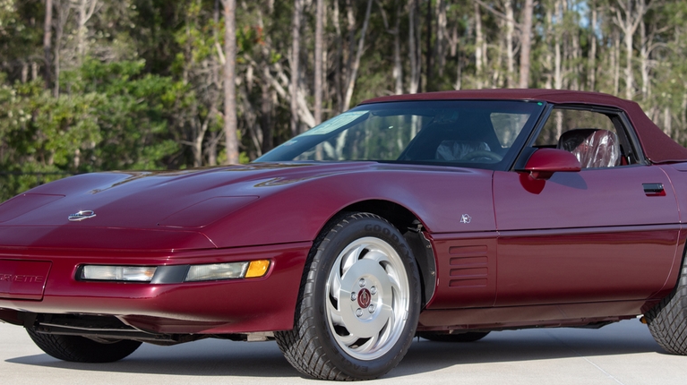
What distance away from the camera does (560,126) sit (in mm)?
10190

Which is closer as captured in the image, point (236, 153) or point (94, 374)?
point (94, 374)

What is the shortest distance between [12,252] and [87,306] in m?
0.53

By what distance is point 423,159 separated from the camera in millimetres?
6082

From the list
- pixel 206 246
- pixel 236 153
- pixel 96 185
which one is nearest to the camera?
pixel 206 246

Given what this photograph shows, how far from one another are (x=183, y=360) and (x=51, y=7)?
123ft

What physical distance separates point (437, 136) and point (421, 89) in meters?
54.9

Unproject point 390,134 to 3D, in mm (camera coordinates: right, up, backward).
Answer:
(263, 320, -6362)

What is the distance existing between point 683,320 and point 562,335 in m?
1.51

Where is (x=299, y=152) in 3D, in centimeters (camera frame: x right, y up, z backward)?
(-25, 22, -648)

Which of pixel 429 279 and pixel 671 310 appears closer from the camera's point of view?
pixel 429 279

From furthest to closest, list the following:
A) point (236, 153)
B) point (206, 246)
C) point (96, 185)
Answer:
point (236, 153)
point (96, 185)
point (206, 246)

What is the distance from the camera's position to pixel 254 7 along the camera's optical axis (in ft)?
161

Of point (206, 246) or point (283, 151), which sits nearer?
point (206, 246)

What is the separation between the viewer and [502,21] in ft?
193

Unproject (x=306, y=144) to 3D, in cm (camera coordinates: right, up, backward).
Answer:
(-21, 27, -659)

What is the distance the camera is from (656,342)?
682 cm

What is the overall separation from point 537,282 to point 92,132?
30091 mm

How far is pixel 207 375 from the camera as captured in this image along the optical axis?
5.56 meters

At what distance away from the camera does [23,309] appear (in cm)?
504

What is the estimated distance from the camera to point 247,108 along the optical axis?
52780 mm

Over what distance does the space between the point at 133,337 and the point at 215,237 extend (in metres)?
0.70

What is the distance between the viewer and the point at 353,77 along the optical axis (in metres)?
54.7
